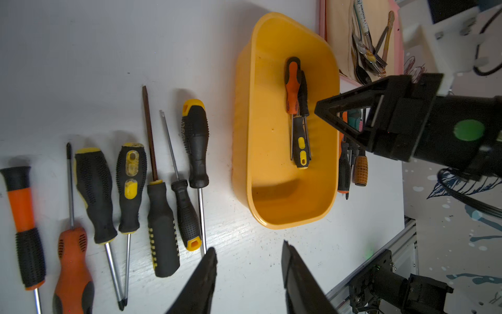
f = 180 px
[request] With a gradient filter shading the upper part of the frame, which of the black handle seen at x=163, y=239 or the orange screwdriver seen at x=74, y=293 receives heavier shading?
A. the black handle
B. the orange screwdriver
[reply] A.
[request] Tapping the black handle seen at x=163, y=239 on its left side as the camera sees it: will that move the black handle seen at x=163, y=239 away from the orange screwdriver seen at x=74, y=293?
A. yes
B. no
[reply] A.
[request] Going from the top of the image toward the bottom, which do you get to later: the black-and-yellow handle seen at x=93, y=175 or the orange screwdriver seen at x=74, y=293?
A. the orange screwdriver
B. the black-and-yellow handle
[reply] A.
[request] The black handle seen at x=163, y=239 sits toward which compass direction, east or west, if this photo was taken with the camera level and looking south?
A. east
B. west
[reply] A.
